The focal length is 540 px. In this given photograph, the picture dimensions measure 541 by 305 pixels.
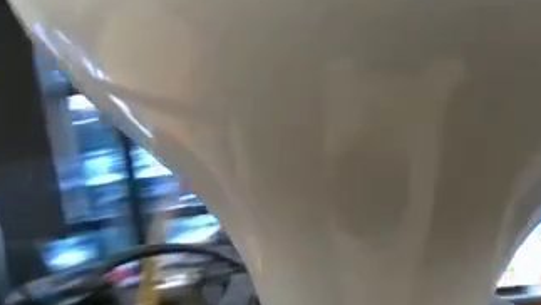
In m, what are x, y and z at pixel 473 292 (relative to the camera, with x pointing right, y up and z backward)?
(0.029, -0.020, -0.074)

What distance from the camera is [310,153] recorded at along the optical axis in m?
0.065

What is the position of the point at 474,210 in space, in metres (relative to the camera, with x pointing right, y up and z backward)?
(0.026, -0.007, -0.067)

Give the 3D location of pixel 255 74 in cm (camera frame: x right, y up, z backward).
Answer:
(-0.2, 0.8, -6.2)

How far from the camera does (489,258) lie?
0.072 metres

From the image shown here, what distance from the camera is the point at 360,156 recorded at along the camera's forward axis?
6.4 cm

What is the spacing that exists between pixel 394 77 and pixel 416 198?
0.052 feet

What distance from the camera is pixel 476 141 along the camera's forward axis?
6.2cm

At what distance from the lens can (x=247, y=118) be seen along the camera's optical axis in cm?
6.5

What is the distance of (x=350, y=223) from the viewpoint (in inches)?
2.71

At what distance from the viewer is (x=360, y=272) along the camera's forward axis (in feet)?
0.236

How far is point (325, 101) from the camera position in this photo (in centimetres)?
6.2

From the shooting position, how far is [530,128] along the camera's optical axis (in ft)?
0.203

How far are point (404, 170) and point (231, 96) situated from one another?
0.022m
